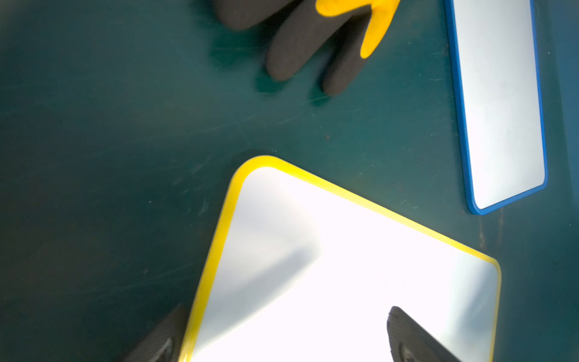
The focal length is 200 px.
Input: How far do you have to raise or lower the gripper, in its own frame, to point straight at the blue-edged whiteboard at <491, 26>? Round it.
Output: 14 cm up
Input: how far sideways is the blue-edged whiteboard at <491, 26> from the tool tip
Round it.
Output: 22 cm to the right
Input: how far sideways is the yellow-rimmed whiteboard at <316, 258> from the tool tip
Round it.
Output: 2 cm to the right
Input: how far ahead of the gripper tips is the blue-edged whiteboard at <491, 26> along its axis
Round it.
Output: 21 cm
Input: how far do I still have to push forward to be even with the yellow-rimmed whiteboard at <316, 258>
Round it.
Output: 3 cm
